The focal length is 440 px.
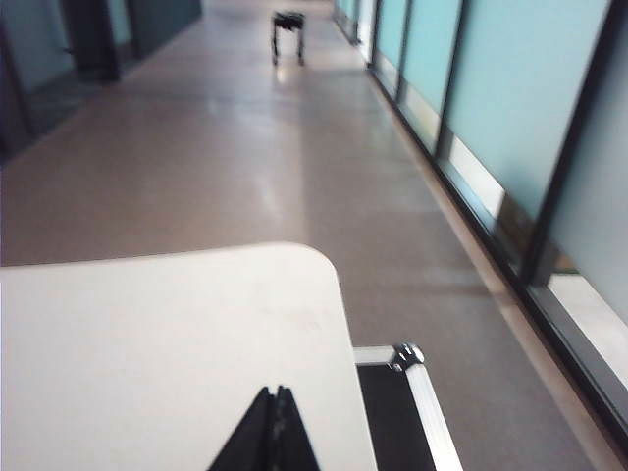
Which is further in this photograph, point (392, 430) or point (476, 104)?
point (476, 104)

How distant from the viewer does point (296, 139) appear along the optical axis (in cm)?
258.8

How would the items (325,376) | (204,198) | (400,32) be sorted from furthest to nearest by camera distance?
1. (400,32)
2. (204,198)
3. (325,376)

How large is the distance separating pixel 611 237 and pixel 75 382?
1.140 metres

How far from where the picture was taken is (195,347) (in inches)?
12.05

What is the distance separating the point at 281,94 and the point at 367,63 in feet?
3.871

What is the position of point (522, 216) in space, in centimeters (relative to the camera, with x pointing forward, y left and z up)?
(154.9, -70.1, 6.1)

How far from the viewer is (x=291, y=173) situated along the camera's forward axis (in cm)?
221.3

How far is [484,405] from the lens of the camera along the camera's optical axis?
110.8cm

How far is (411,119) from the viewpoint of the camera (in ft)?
8.977

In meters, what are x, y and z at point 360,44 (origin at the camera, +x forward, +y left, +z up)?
(4.608, -0.421, 1.949)

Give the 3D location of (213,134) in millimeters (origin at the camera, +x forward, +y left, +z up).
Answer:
(2605, 619, 578)

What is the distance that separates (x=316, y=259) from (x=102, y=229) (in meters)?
1.581

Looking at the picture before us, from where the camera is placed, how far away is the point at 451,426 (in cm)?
105.5

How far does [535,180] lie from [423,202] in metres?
0.651

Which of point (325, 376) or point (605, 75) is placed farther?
point (605, 75)

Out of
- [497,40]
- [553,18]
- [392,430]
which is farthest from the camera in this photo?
[497,40]

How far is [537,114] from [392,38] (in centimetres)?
198.6

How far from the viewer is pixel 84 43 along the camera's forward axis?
2962mm

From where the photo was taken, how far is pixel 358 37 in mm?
4613

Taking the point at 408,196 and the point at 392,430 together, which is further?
the point at 408,196

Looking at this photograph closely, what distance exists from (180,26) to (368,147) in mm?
3308

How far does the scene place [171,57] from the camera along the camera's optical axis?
13.809 ft
